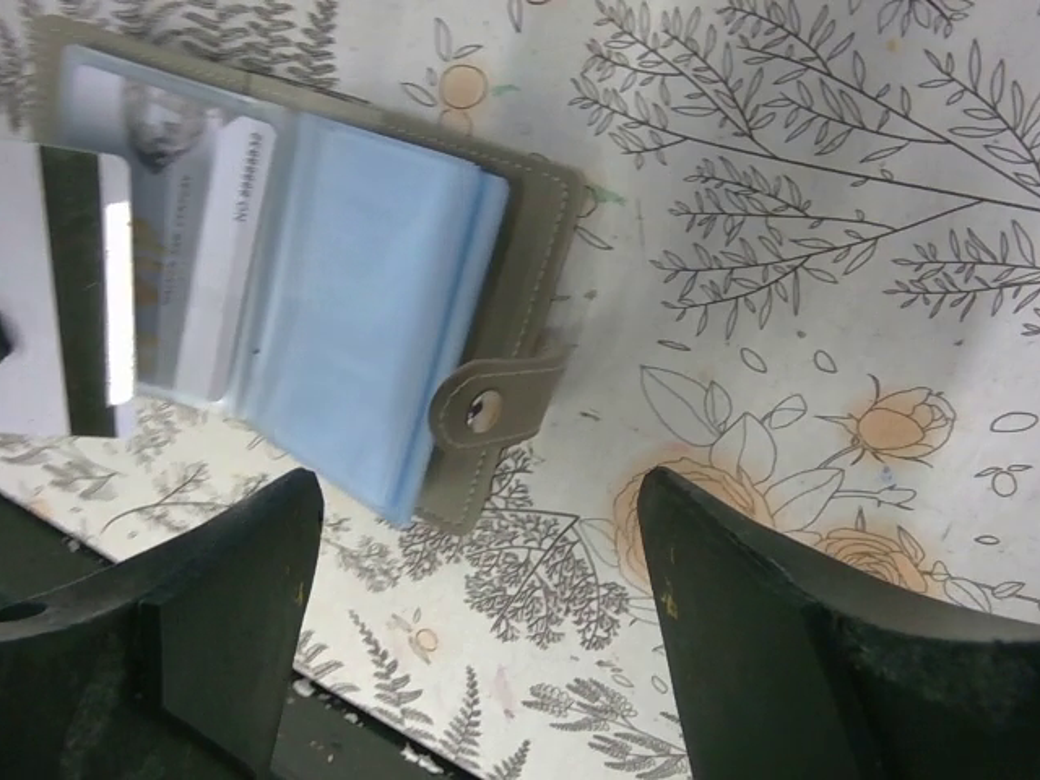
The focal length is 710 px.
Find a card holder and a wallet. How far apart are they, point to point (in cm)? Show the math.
Card holder: at (488, 405), depth ≈ 15.4 cm
Wallet: at (507, 194), depth ≈ 16.9 cm
Offset in the image plane ≈ 5.1 cm
Depth offset = 16.9 − 15.4 = 1.5 cm
Distance = √(offset in the image plane² + depth offset²) = √(5.1² + 1.5²) = 5.3 cm
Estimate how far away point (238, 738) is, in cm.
9.9
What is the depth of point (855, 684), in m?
0.063
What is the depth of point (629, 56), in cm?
16.4
